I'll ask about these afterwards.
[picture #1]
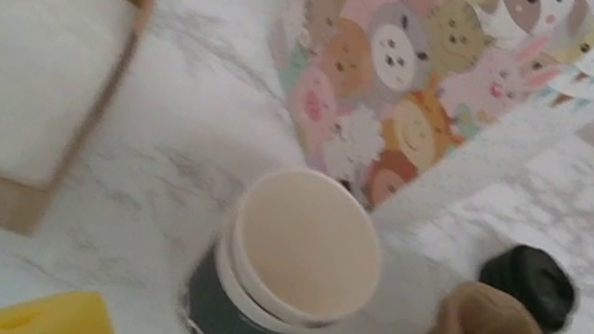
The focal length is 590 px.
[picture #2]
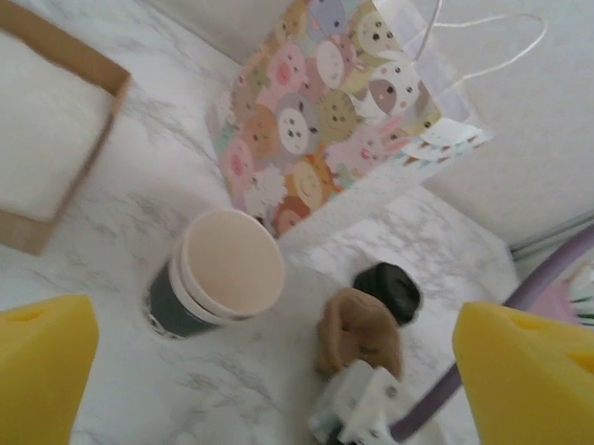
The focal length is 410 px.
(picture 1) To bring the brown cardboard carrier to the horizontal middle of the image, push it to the right.
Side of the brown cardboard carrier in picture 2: left.
